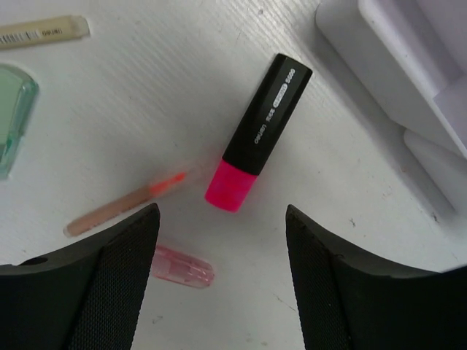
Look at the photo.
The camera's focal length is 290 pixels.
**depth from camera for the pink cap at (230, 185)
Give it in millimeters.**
Roughly 190 mm.

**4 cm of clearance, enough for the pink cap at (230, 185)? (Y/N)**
Y.

